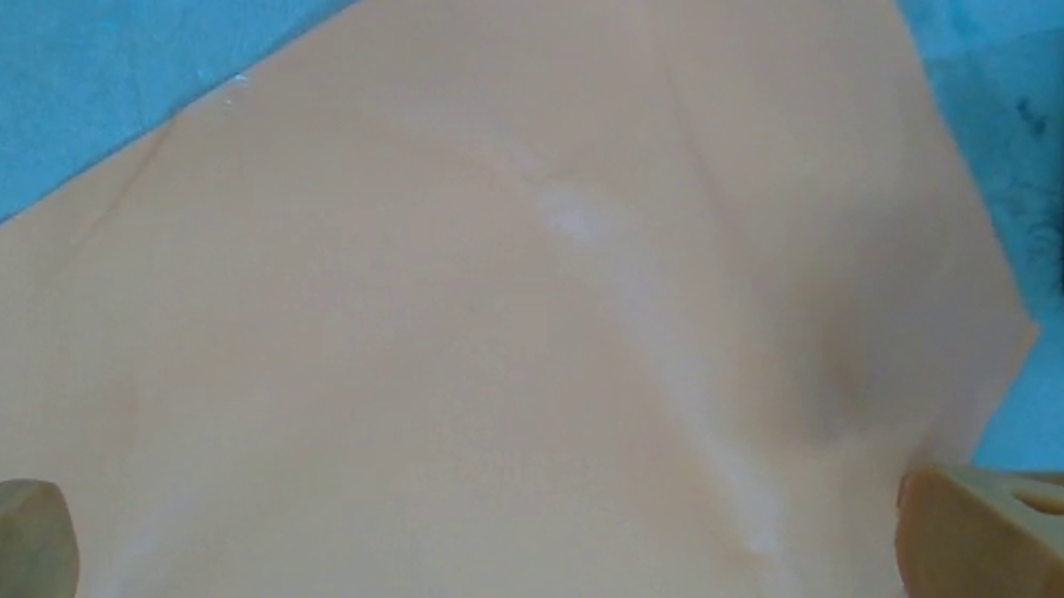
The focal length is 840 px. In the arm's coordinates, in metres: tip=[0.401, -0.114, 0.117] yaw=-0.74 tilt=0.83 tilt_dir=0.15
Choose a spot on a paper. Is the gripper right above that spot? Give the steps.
Paper: pixel (494, 368)
Spot straight below the gripper: (206, 424)
Error right in the image ≈ 0.075 m
Error up in the image ≈ 0.010 m
Image right, in the arm's axes = (cos(yaw), sin(yaw)) = (cos(-0.74), sin(-0.74)) = (0.738, -0.674)
Image up, in the arm's axes = (-sin(yaw), cos(yaw)) = (0.674, 0.738)
Move = error right × image right + error up × image up = 0.075 × (0.738, -0.674) + 0.010 × (0.674, 0.738) = (0.062, -0.043) m
Goal = tip + move = (0.401, -0.114) + (0.062, -0.043) = (0.463, -0.157) m
Distance to move = √(0.062² + (-0.043)²) = 0.075 m
Lined up (within 0.02 m)? 0.075 ≥ 0.02, so no
